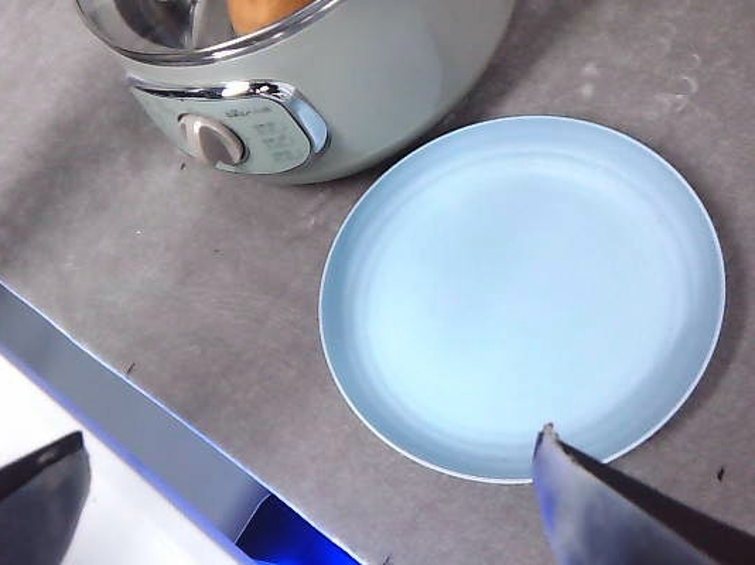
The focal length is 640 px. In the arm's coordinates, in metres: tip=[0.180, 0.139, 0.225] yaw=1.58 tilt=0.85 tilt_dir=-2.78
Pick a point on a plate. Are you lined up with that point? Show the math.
Plate: at (523, 278)
Spot straight below the gripper: (466, 541)
Error right in the picture: about 0.044 m
Error up in the picture: about 0.134 m
Picture right, in the arm's axes = (cos(yaw), sin(yaw)) = (cos(1.58), sin(1.58)) = (-0.009, 1.000)
Picture up, in the arm's axes = (-sin(yaw), cos(yaw)) = (-1.000, -0.009)
Move = error right * picture right + error up * picture up = 0.044 * (-0.009, 1.000) + 0.134 * (-1.000, -0.009) = (-0.134, 0.043) m
Goal = tip + move = (0.180, 0.139) + (-0.134, 0.043) = (0.046, 0.182) m
Length of the move = sqrt((-0.134)^2 + 0.043^2) = 0.141 m
Lined up (within 0.02 m)? 0.141 >= 0.02, so no
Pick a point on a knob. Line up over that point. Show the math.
Knob: at (212, 143)
Spot straight below the gripper: (466, 541)
Error right in the picture: about -0.107 m
Error up in the picture: about 0.204 m
Picture right, in the arm's axes = (cos(yaw), sin(yaw)) = (cos(1.58), sin(1.58)) = (-0.009, 1.000)
Picture up, in the arm's axes = (-sin(yaw), cos(yaw)) = (-1.000, -0.009)
Move = error right * picture right + error up * picture up = -0.107 * (-0.009, 1.000) + 0.204 * (-1.000, -0.009) = (-0.203, -0.109) m
Goal = tip + move = (0.180, 0.139) + (-0.203, -0.109) = (-0.023, 0.030) m
Length of the move = sqrt((-0.203)^2 + (-0.109)^2) = 0.230 m
Lined up to begin with (within 0.02 m)? 0.230 >= 0.02, so no
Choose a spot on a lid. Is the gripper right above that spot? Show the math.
Lid: at (178, 27)
Spot straight below the gripper: (466, 541)
Error right in the picture: about -0.143 m
Error up in the picture: about 0.311 m
Picture right, in the arm's axes = (cos(yaw), sin(yaw)) = (cos(1.58), sin(1.58)) = (-0.009, 1.000)
Picture up, in the arm's axes = (-sin(yaw), cos(yaw)) = (-1.000, -0.009)
Move = error right * picture right + error up * picture up = -0.143 * (-0.009, 1.000) + 0.311 * (-1.000, -0.009) = (-0.310, -0.146) m
Goal = tip + move = (0.180, 0.139) + (-0.310, -0.146) = (-0.130, -0.007) m
Length of the move = sqrt((-0.310)^2 + (-0.146)^2) = 0.343 m
Lined up (within 0.02 m)? 0.343 >= 0.02, so no
